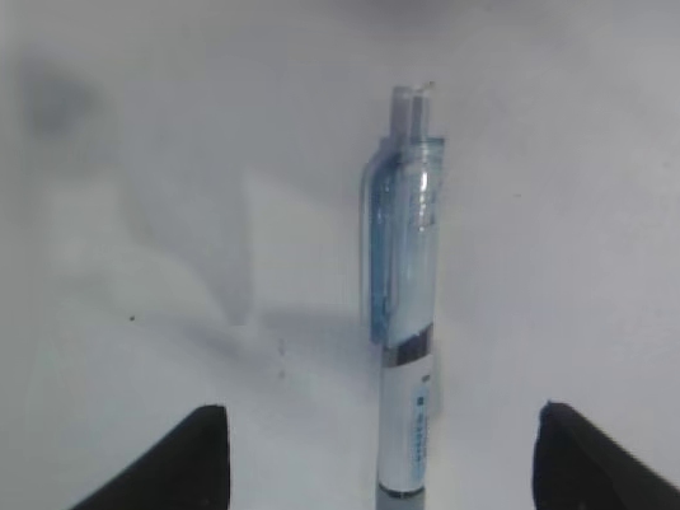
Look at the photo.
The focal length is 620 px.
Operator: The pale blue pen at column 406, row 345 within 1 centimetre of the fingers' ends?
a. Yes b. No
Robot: b. No
